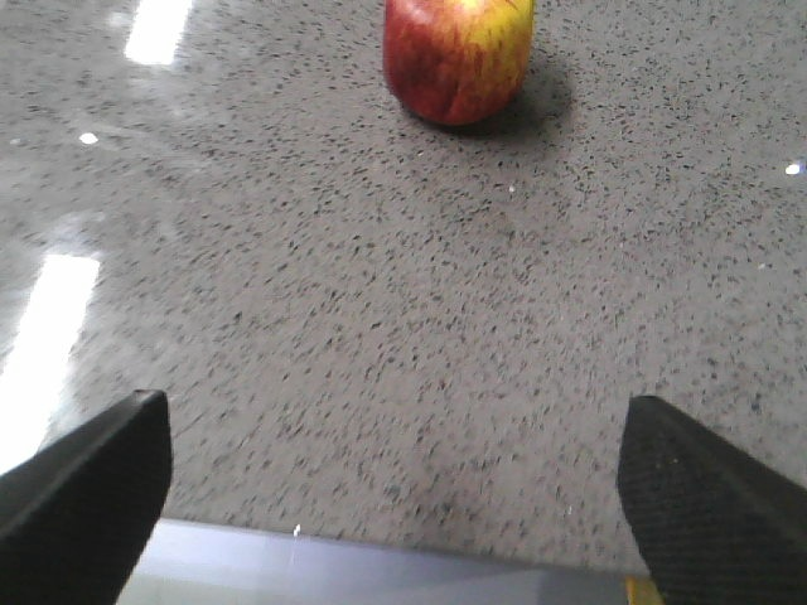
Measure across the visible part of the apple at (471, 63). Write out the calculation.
Real size ≈ 6.4 cm
Opposite edges: (382, 63), (527, 63)
Apparent size = 527 - 382 = 145 px
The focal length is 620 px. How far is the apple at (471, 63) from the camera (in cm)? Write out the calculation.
Distance = focal length * real size / apparent size = 620 * 6.4 / 145 = 27.4 cm
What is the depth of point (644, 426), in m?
0.104
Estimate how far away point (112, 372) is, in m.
0.245
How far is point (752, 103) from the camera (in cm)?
32.8
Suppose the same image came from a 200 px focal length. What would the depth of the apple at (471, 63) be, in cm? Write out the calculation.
Distance = focal length * real size / apparent size = 200 * 6.4 / 145 = 8.8 cm
